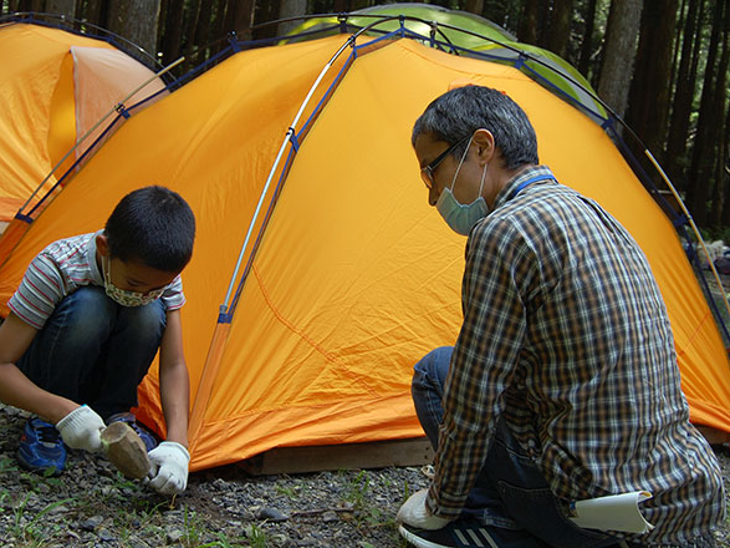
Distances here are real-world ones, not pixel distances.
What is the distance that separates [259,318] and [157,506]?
0.79m

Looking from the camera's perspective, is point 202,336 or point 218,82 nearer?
point 202,336

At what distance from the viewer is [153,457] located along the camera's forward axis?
226 cm

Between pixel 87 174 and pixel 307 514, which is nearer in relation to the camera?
pixel 307 514

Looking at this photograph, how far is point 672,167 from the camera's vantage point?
14.6 m

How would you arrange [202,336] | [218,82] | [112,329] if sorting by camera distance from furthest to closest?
[218,82] → [202,336] → [112,329]

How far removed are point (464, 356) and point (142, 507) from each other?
1096 mm

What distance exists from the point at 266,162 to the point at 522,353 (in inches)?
62.4

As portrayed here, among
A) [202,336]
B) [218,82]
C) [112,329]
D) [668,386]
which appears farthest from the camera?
[218,82]

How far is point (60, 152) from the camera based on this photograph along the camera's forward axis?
20.1ft

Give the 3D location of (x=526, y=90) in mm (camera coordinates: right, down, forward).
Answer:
(712, -809, 3648)

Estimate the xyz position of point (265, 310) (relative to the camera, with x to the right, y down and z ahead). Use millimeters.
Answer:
(-351, 129, 2906)

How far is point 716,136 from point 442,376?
17.8 metres

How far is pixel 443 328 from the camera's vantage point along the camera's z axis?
3.13 meters

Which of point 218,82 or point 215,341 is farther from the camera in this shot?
point 218,82

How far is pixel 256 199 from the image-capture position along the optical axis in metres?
3.08

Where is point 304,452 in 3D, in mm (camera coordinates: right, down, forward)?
(-205, 600, 2771)

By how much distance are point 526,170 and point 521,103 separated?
1.71 meters

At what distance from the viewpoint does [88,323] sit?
234cm

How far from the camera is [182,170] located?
11.5 ft

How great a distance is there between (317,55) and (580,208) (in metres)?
2.02

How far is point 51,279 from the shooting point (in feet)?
7.63

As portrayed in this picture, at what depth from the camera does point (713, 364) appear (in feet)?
11.6
